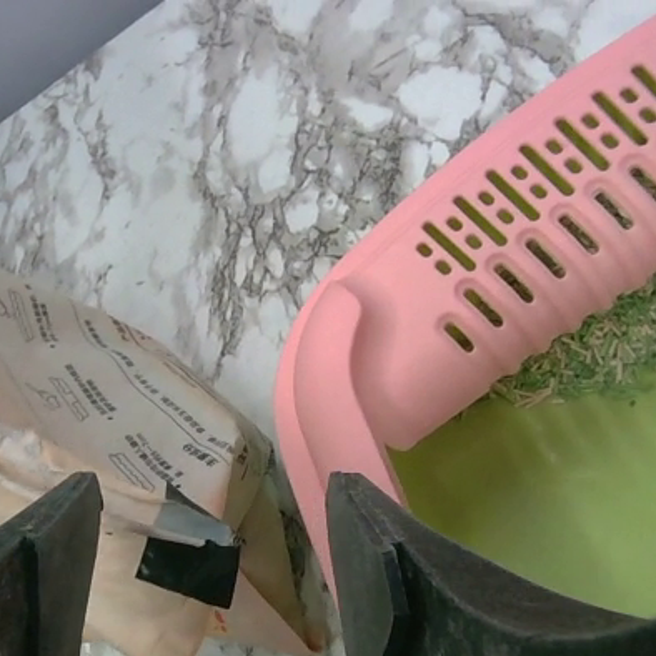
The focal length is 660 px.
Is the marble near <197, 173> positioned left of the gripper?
yes

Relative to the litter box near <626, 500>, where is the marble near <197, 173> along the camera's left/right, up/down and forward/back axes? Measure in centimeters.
left 17.6, up 19.1, forward 19.5

